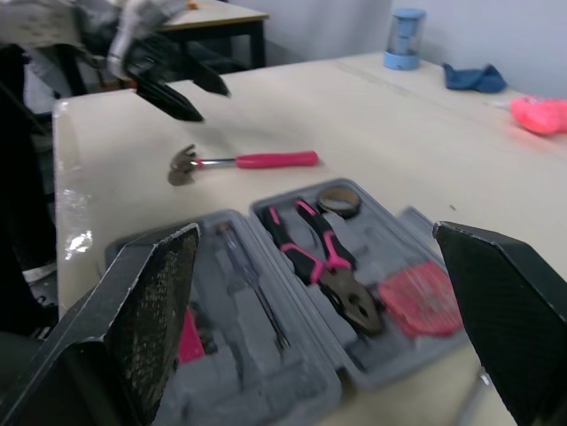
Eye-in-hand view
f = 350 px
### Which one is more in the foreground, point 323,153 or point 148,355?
point 148,355

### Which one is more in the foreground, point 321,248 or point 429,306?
point 429,306

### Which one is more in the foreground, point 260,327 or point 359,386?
point 359,386

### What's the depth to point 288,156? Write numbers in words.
forty-two centimetres

